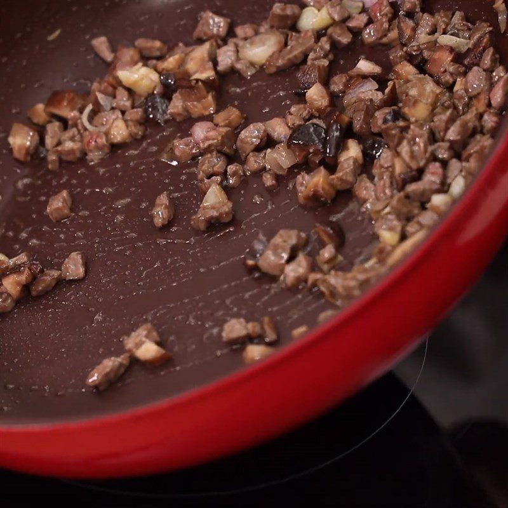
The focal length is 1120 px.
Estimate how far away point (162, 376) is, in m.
0.364
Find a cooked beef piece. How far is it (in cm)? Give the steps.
Position in the image: (291, 53)
Edge pixels: (267, 72), (314, 36)
Span in the image = √((314 − 267)² + (72 − 36)²) = 59 px
True span ≈ 2.2 cm
Distance = focal length × true span / span in the image = 1120 × 2.2 / 59 = 41.8 cm
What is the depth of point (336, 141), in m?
0.384
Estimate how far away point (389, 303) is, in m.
0.307
